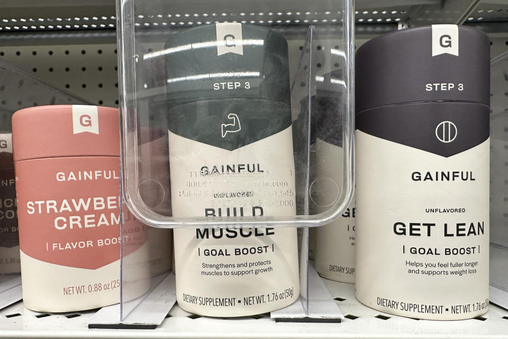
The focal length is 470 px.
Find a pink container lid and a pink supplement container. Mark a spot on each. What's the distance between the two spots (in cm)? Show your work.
Pink container lid: pixel (65, 131), depth ≈ 24.6 cm
Pink supplement container: pixel (71, 206), depth ≈ 24.8 cm
Difference in the image plane ≈ 3.9 cm
Depth difference = 24.8 - 24.6 = 0.2 cm
Distance = sqrt(difference in the image plane^2 + depth difference^2) = sqrt(3.9^2 + 0.2^2) = 3.9 cm
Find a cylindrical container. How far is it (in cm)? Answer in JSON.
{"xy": [423, 173], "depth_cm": 23.0}
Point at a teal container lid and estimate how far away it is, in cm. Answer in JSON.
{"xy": [226, 64], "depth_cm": 23.0}
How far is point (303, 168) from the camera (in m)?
0.245
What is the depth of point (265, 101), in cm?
23.6
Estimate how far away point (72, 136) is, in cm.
24.7
